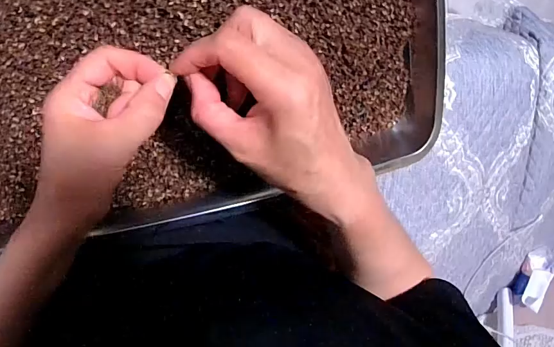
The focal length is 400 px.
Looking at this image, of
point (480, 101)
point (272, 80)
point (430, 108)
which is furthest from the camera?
point (480, 101)

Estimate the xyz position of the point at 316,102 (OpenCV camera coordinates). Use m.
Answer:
(0.023, -0.040, 0.225)

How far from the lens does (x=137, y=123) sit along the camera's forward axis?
0.22 m

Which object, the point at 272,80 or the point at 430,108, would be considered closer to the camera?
the point at 272,80

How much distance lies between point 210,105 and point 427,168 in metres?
0.43

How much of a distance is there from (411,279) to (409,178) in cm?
24.5

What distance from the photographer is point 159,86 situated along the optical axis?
0.23 meters

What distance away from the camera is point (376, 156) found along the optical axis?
1.457 feet

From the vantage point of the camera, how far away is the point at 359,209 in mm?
270

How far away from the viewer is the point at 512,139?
0.61m

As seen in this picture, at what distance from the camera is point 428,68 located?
0.39m

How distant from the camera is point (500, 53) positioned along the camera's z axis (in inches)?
22.09

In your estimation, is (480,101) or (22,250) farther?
(480,101)

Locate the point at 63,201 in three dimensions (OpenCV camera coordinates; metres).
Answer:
(-0.128, 0.020, 0.215)

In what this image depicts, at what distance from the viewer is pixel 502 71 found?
56.1 centimetres

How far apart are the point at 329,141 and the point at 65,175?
6.31 inches

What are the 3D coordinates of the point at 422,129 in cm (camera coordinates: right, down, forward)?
(16.1, -4.3, 41.1)

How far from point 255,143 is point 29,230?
0.16 metres

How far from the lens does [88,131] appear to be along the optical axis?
21.1 cm

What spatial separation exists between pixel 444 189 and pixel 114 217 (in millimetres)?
489

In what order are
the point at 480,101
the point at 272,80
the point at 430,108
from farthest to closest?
the point at 480,101 > the point at 430,108 > the point at 272,80

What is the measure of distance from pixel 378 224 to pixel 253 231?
12.5 centimetres
